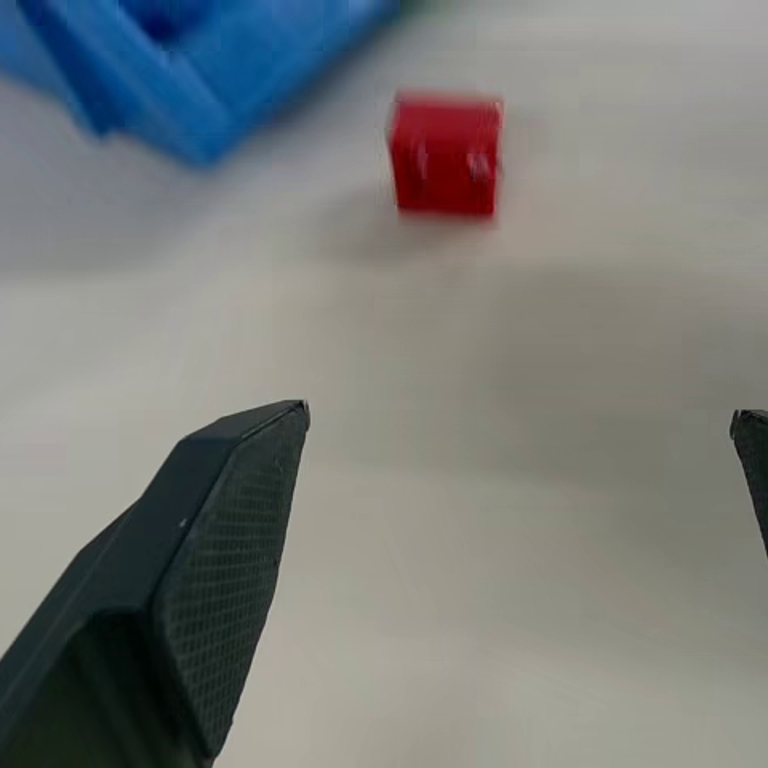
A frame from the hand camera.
open gripper how much for the red block in cm?
Answer:
3.1 centimeters.
For this image, determine the depth of the red block. (in cm)
Answer:
17.6 centimeters.
